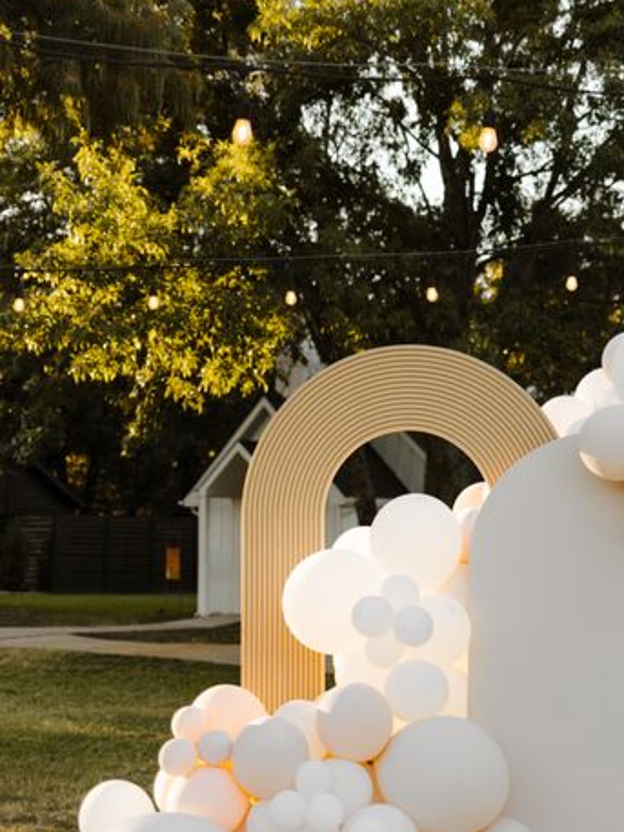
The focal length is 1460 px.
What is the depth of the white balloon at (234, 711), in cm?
576.2
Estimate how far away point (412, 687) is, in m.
5.648
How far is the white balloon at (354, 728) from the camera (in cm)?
537.5
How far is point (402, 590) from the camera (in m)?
5.867
